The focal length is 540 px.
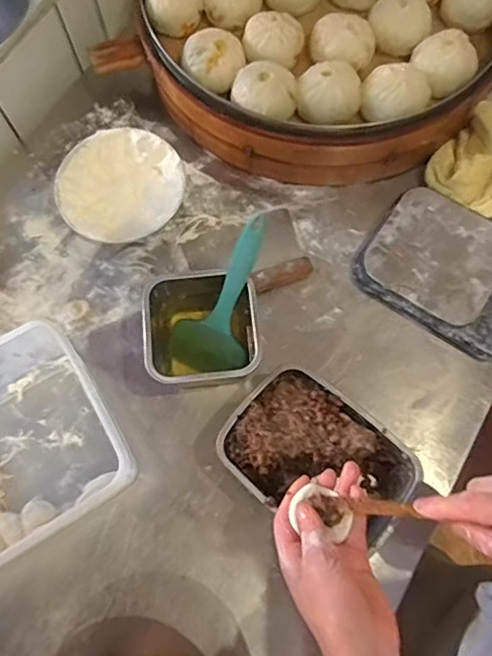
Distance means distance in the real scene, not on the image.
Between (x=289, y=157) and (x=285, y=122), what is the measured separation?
49 millimetres

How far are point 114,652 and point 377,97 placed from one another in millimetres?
682

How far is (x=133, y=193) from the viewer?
66.3cm

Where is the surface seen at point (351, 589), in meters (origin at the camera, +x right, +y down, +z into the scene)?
(0.079, 0.196, 0.408)

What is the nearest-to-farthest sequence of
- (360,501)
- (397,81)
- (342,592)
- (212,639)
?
(342,592) < (360,501) < (212,639) < (397,81)

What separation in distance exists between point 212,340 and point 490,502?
1.062ft

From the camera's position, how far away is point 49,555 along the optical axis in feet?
1.898

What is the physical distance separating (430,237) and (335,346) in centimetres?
17.8

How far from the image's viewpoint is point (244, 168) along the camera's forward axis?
2.316 feet

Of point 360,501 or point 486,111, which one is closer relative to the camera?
point 360,501

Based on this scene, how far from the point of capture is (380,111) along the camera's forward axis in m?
0.638

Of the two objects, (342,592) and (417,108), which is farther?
(417,108)

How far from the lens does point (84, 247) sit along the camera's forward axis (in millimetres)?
687

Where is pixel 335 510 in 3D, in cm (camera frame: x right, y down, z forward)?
(7.7, 15.5, 46.2)

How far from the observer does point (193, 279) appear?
0.575m

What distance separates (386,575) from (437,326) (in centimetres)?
27.7

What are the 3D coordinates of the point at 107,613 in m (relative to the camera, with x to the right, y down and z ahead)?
(-0.143, 0.294, 0.563)

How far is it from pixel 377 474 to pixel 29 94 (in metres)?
0.674

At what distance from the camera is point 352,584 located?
1.353ft

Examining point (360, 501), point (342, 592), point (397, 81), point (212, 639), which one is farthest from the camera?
point (397, 81)

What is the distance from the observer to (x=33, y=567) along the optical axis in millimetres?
575

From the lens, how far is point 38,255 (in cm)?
68.4
